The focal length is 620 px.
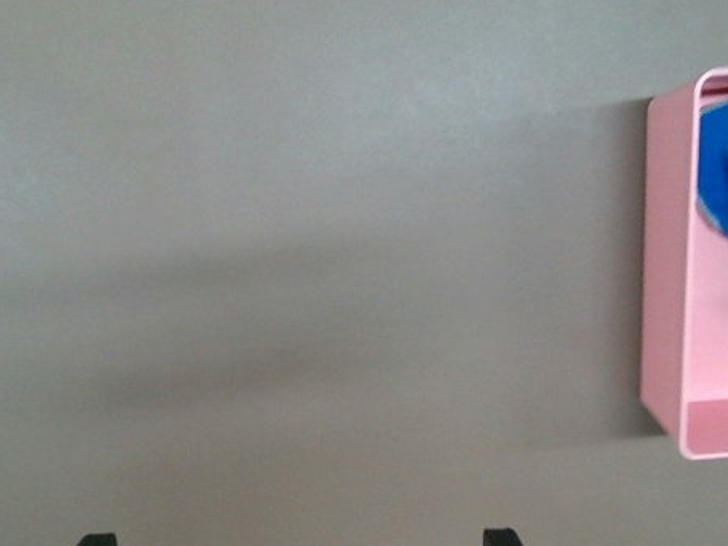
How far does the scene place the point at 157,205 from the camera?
59.6 centimetres

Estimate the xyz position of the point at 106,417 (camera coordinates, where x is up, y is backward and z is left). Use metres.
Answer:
(-0.152, -0.634, 0.272)

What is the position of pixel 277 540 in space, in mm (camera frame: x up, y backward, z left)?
(-295, -661, 95)

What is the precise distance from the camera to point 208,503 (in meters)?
0.652

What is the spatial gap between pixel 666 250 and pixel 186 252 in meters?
0.443

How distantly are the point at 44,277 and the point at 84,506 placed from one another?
0.840 ft

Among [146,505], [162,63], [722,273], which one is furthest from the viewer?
[146,505]

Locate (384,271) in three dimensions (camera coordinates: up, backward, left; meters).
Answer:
(0.001, -0.609, -0.020)

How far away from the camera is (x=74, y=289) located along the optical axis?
610mm

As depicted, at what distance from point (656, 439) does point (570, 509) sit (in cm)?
11.7

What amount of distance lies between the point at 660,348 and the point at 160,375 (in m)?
0.488

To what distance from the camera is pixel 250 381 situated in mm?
628

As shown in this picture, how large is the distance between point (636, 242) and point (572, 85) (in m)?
0.161

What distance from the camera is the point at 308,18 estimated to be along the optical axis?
568 mm

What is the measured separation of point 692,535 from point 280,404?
1.540 ft

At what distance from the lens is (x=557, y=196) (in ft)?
1.961

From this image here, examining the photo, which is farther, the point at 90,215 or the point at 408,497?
the point at 408,497

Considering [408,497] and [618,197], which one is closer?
[618,197]

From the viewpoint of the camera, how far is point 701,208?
0.599 meters

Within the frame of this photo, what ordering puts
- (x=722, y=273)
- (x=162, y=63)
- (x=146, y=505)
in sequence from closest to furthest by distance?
(x=162, y=63) → (x=722, y=273) → (x=146, y=505)

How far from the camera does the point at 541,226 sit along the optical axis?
603mm

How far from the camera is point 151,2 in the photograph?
0.564m
